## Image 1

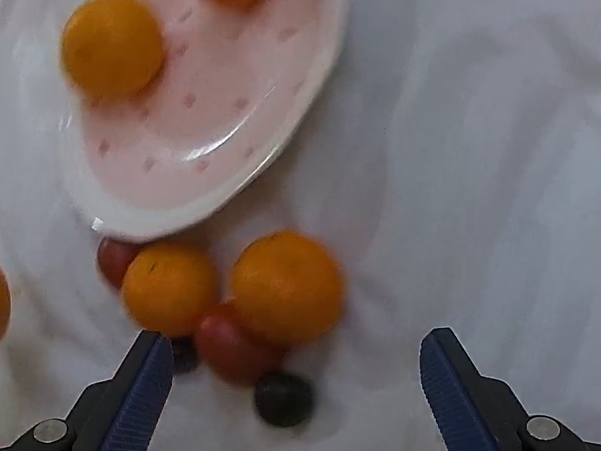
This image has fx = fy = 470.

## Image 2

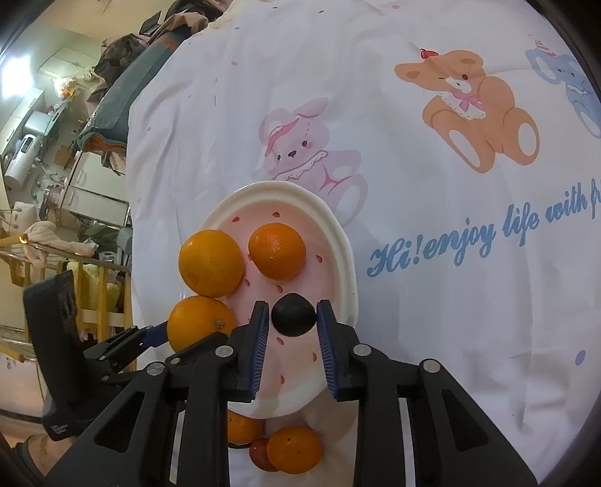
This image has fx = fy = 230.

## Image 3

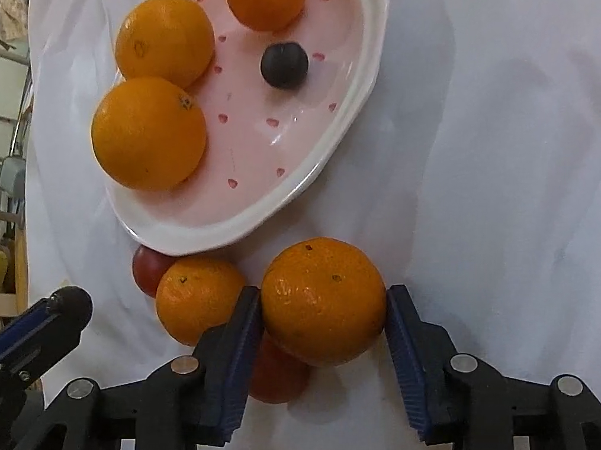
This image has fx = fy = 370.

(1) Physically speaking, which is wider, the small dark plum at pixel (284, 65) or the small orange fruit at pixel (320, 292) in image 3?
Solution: The small orange fruit
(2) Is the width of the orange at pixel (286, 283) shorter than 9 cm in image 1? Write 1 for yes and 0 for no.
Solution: 1
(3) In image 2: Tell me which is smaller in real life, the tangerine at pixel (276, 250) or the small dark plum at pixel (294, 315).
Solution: The small dark plum
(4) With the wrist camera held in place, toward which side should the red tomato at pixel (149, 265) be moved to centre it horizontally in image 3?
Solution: Right
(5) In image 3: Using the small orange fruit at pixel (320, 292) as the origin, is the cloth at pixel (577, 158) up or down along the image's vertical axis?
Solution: Up
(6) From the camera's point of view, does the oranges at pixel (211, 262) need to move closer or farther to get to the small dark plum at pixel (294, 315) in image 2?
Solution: Closer
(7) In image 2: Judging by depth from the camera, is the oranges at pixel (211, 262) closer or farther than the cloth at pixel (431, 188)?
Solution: Farther
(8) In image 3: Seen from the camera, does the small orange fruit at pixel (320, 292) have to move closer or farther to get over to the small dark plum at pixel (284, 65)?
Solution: Farther
